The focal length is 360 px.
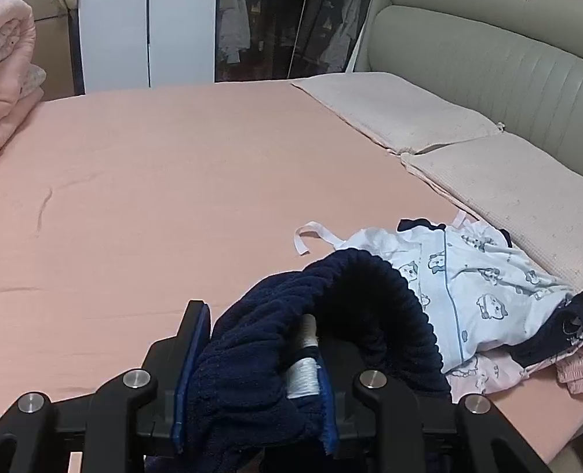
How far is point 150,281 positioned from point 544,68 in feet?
3.635

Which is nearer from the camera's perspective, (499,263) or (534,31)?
(499,263)

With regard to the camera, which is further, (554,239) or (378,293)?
(554,239)

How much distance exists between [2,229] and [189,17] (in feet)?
5.415

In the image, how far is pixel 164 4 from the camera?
152.2cm

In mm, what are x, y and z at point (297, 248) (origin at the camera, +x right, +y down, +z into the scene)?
(8, 18, 533)

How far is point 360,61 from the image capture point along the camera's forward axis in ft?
4.856

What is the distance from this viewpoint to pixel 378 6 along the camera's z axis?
131.5cm

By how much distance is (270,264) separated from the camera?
50.2cm

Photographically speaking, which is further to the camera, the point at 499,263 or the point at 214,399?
the point at 499,263

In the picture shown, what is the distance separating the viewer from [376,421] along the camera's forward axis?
0.070 m

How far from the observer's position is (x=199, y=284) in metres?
0.454

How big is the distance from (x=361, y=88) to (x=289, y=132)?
1.375 feet

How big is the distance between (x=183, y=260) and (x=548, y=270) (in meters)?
0.609

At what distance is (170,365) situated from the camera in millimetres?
83

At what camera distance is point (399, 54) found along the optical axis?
4.111 feet

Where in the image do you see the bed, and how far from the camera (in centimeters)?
(119,181), 63.2 centimeters

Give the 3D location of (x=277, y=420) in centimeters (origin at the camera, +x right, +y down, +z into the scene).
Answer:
(-0.2, 4.4, 7.9)
